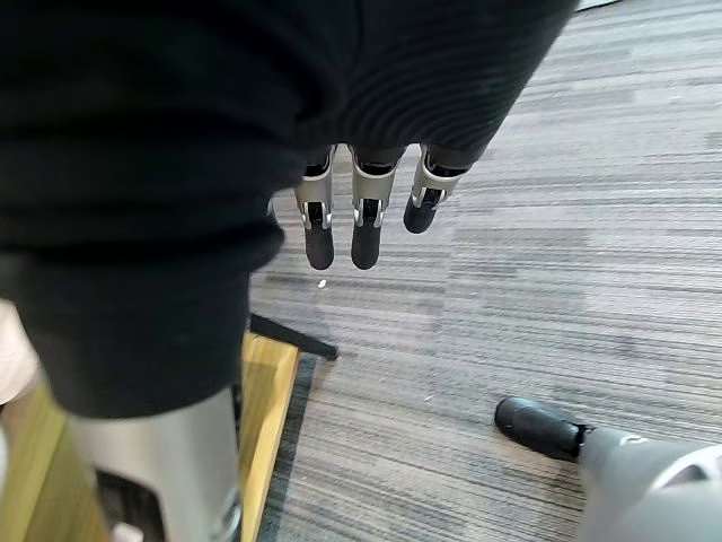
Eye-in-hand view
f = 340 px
**Compare the depth of the point at <500, 376> and the point at <174, 383>; which is closer to the camera?**
point at <174, 383>

**So which is further, the point at <133, 496> or the point at <650, 242>?**
point at <650, 242>

**how far away is the point at <608, 383> from the camera in this shot
[cm] Leave out the unit.**
48.5

**Can you tell how far the point at <476, 497> is from the camera (cm)? Leave out the unit.**
49.7

